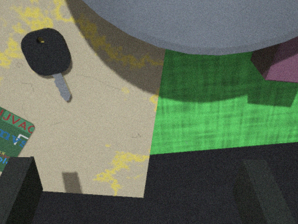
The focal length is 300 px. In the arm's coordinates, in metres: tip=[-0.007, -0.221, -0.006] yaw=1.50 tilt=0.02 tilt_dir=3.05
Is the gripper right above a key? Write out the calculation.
Key: at (48, 56)
Where the gripper would land: (138, 118)
Gap right in the image ~ -0.051 m
Gap up in the image ~ 0.041 m
Image right, in the arm's axes = (cos(yaw), sin(yaw)) = (cos(1.50), sin(1.50)) = (0.071, 0.997)
Image up, in the arm's axes = (-sin(yaw), cos(yaw)) = (-0.997, 0.071)
Move = gap right * image right + gap up * image up = -0.051 * (0.071, 0.997) + 0.041 * (-0.997, 0.071) = (-0.044, -0.048) m
New position = tip + move = (-0.007, -0.221) + (-0.044, -0.048) = (-0.051, -0.269) m
Distance to move = sqrt((-0.044)**2 + (-0.048)**2) = 0.065 m
Lined up (within 0.02 m)? 0.065 >= 0.02, so no
